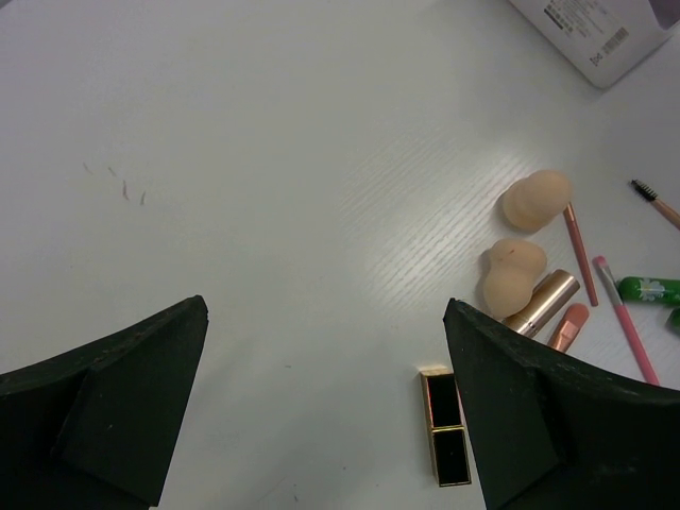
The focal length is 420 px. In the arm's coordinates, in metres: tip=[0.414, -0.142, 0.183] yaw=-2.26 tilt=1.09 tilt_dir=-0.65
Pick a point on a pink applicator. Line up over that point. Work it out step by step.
Pink applicator: at (600, 262)
Where the gripper would land: (352, 327)
Error right in the image ≈ 0.191 m
Error up in the image ≈ 0.046 m
Image right, in the arm's axes = (cos(yaw), sin(yaw)) = (cos(-2.26), sin(-2.26)) = (-0.636, -0.772)
Image up, in the arm's axes = (-sin(yaw), cos(yaw)) = (0.772, -0.636)
Move = error right × image right + error up × image up = 0.191 × (-0.636, -0.772) + 0.046 × (0.772, -0.636) = (-0.086, -0.177) m
Goal = tip + move = (0.414, -0.142) + (-0.086, -0.177) = (0.328, -0.319) m
Distance to move = √((-0.086)² + (-0.177)²) = 0.197 m
Lined up to begin with (within 0.02 m)? 0.197 ≥ 0.02, so no
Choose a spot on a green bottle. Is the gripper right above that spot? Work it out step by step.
Green bottle: at (660, 291)
Where the gripper would land: (352, 327)
Error right in the image ≈ 0.222 m
Error up in the image ≈ 0.021 m
Image right, in the arm's axes = (cos(yaw), sin(yaw)) = (cos(-2.26), sin(-2.26)) = (-0.636, -0.772)
Image up, in the arm's axes = (-sin(yaw), cos(yaw)) = (0.772, -0.636)
Move = error right × image right + error up × image up = 0.222 × (-0.636, -0.772) + 0.021 × (0.772, -0.636) = (-0.125, -0.185) m
Goal = tip + move = (0.414, -0.142) + (-0.125, -0.185) = (0.289, -0.327) m
Distance to move = √((-0.125)² + (-0.185)²) = 0.223 m
Lined up (within 0.02 m)? 0.223 ≥ 0.02, so no
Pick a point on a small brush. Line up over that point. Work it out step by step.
Small brush: at (643, 190)
Where the gripper would land: (352, 327)
Error right in the image ≈ 0.229 m
Error up in the image ≈ 0.102 m
Image right, in the arm's axes = (cos(yaw), sin(yaw)) = (cos(-2.26), sin(-2.26)) = (-0.636, -0.772)
Image up, in the arm's axes = (-sin(yaw), cos(yaw)) = (0.772, -0.636)
Move = error right × image right + error up × image up = 0.229 × (-0.636, -0.772) + 0.102 × (0.772, -0.636) = (-0.067, -0.242) m
Goal = tip + move = (0.414, -0.142) + (-0.067, -0.242) = (0.347, -0.384) m
Distance to move = √((-0.067)² + (-0.242)²) = 0.251 m
Lined up to begin with (within 0.02 m)? 0.251 ≥ 0.02, so no
